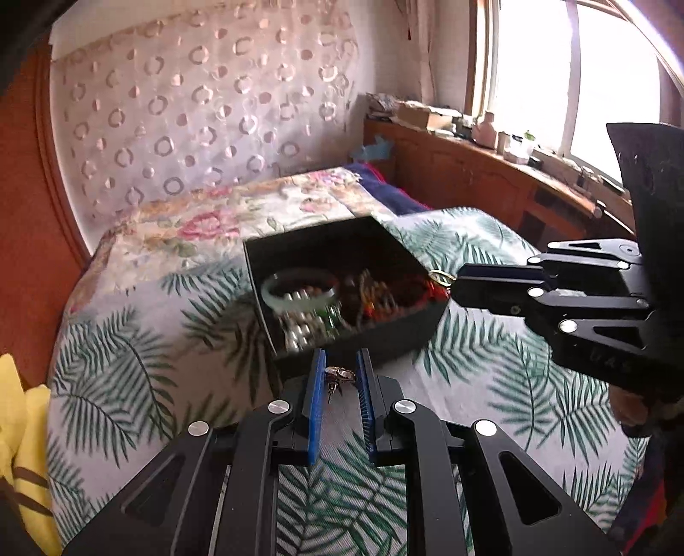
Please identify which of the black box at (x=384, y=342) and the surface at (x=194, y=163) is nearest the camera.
the black box at (x=384, y=342)
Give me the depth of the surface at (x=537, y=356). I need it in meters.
0.199 meters
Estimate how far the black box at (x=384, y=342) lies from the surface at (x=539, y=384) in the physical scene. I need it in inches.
6.2 inches
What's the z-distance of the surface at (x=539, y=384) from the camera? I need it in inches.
7.0 inches
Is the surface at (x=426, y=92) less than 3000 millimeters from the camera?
yes
